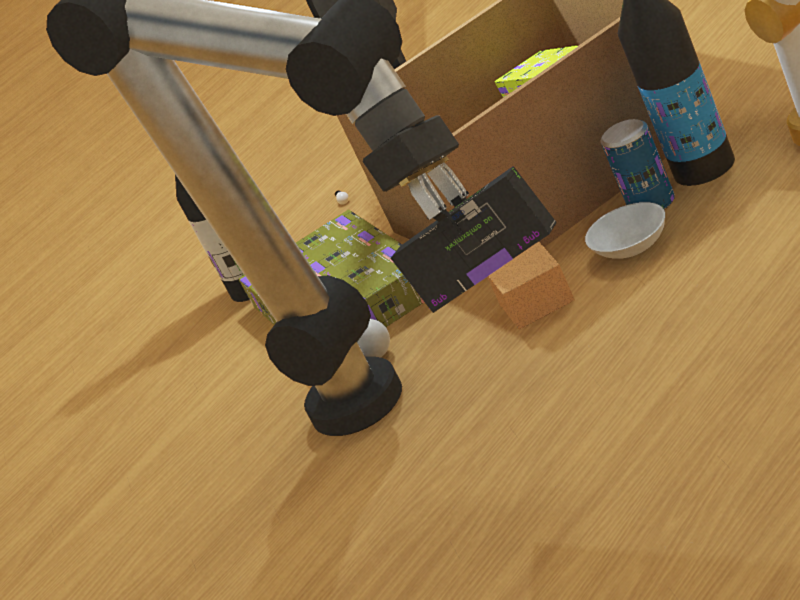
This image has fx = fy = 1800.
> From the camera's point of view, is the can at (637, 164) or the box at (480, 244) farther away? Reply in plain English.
Comparing how far the box at (480, 244) and the can at (637, 164) are from the camera, the farther is the can.
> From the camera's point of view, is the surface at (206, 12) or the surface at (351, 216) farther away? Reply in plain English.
Comparing how far the surface at (351, 216) and the surface at (206, 12) are from the camera, the farther is the surface at (351, 216).
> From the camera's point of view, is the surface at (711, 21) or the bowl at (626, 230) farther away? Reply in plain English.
Comparing how far the bowl at (626, 230) and the surface at (711, 21) are from the camera, the farther is the surface at (711, 21).
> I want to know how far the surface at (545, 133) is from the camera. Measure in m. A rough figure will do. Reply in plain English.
Seen from the camera, the surface at (545, 133) lies at a depth of 2.4m.
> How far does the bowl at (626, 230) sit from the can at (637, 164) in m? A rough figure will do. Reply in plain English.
The straight-line distance between the can at (637, 164) and the bowl at (626, 230) is 0.1m.
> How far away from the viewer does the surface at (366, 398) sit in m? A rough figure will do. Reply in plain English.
The distance from the camera to the surface at (366, 398) is 2.3m.
